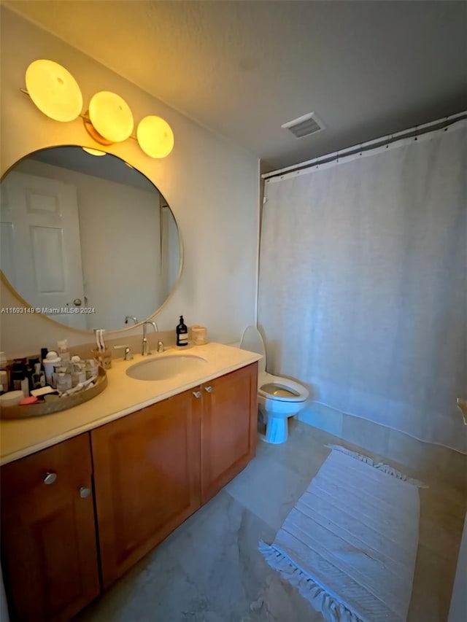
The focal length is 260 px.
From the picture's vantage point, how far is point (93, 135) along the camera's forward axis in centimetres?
124

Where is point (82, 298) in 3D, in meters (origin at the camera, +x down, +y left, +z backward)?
(-0.06, 0.75, -1.29)

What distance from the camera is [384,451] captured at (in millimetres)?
1856

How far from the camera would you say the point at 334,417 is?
2076mm

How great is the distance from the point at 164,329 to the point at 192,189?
3.08 ft

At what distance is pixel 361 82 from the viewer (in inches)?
52.5

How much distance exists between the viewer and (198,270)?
1.81 metres

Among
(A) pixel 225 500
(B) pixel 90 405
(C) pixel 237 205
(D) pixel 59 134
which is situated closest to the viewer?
(B) pixel 90 405

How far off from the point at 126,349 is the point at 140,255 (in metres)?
0.55

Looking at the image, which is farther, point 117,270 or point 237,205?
point 237,205

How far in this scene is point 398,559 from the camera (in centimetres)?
118

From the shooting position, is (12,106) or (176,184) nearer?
(12,106)

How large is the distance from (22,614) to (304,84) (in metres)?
2.38

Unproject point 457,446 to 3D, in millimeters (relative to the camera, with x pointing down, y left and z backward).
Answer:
(824, -1363, -1569)

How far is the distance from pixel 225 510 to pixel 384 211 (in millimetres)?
2049

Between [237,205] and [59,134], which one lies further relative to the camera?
[237,205]

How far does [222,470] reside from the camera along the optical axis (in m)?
1.43

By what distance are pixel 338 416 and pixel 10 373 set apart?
2.08 meters

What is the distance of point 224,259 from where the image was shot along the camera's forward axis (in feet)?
6.58

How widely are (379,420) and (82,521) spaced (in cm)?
183

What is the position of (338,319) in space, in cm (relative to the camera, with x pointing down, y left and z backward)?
(7, -79, -196)

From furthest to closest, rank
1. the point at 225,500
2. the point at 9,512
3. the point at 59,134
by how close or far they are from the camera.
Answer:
the point at 225,500
the point at 59,134
the point at 9,512

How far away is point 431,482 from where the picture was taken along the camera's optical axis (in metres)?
1.61
